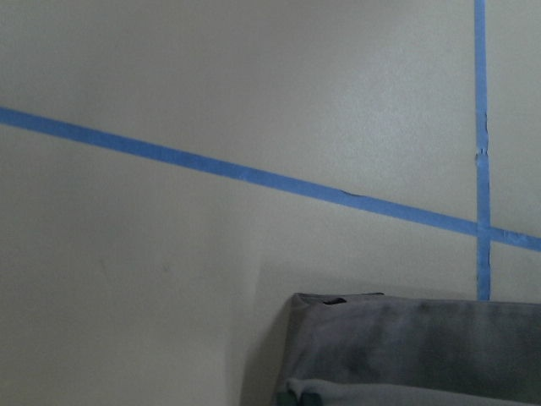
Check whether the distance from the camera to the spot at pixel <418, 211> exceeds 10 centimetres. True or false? True.
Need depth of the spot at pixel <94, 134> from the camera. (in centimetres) 23.8 centimetres from the camera.
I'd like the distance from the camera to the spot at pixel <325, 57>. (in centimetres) It's about 28.5 centimetres away.
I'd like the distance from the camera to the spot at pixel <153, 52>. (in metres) It's 0.261 metres away.
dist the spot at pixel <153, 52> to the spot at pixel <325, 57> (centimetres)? approx 12.0 centimetres
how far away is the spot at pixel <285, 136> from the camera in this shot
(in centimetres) It's about 26.0 centimetres away.
